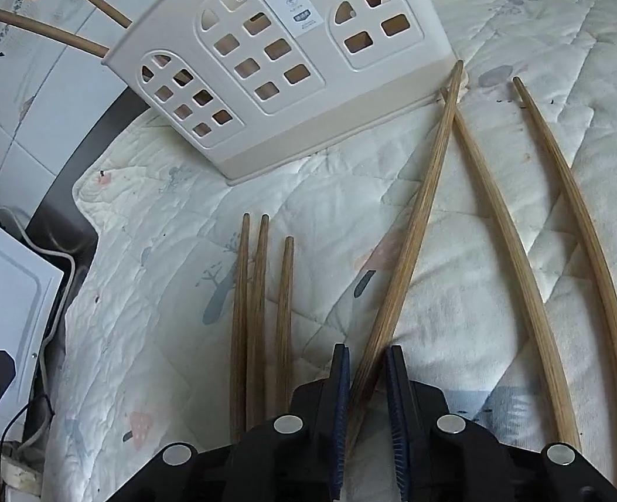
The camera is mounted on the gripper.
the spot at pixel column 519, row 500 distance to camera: 2.1 in.
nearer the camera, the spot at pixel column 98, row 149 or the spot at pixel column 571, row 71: The spot at pixel column 571, row 71.
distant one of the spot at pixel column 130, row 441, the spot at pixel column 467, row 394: The spot at pixel column 130, row 441.
